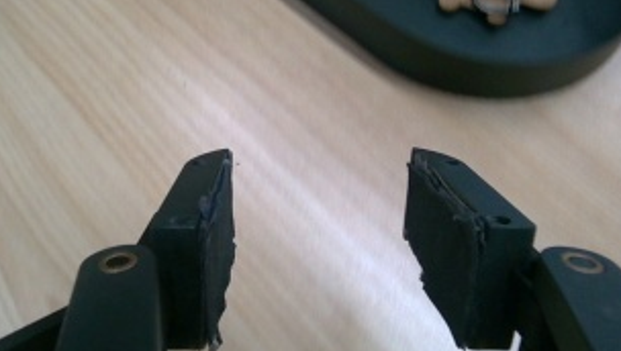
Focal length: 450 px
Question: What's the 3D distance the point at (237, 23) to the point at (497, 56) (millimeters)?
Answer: 133 mm.

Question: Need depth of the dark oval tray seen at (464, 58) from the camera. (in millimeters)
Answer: 189 mm.

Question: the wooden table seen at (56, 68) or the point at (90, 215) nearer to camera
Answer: The point at (90, 215).

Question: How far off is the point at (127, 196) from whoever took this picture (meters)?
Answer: 0.20 m.

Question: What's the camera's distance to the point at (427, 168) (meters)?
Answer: 0.09 m.

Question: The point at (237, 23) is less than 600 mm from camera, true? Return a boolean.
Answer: True

